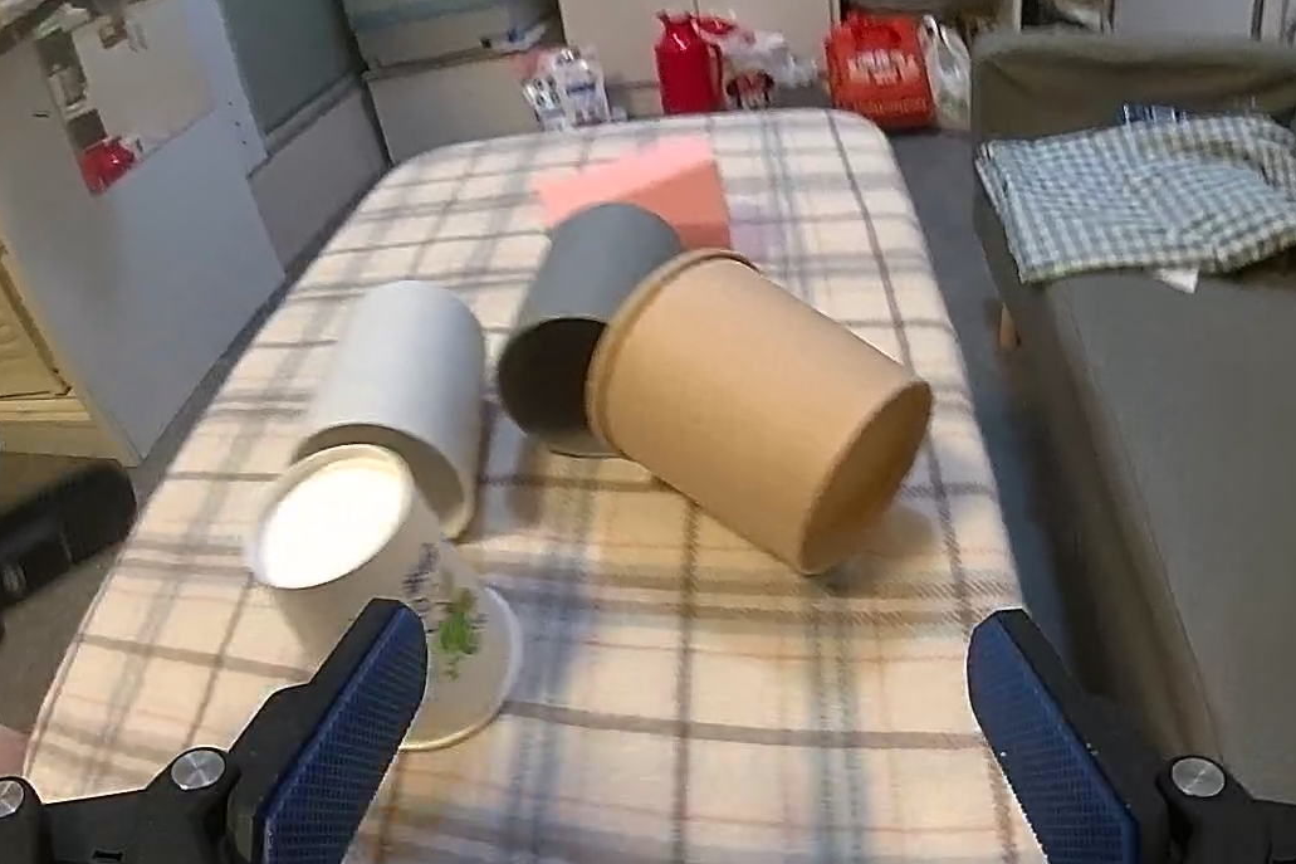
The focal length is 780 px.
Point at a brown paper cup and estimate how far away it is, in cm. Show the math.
Position in the image: (746, 399)
Opposite edges: (692, 499), (818, 313)
Size in the image = √((818 - 692)² + (499 - 313)²) = 225 px
True size ≈ 7.3 cm
Depth = focal length × true size / size in the image = 780 × 7.3 / 225 = 25.3 cm
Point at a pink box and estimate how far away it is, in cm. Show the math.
Position in the image: (675, 177)
Opposite edges: (541, 201), (723, 192)
Size in the image = √((723 - 541)² + (201 - 192)²) = 182 px
True size ≈ 9.7 cm
Depth = focal length × true size / size in the image = 780 × 9.7 / 182 = 41.6 cm
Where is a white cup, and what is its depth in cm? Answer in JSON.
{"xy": [340, 535], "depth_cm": 19.3}
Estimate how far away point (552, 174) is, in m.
0.543
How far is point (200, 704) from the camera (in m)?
0.237
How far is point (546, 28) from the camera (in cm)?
189.3
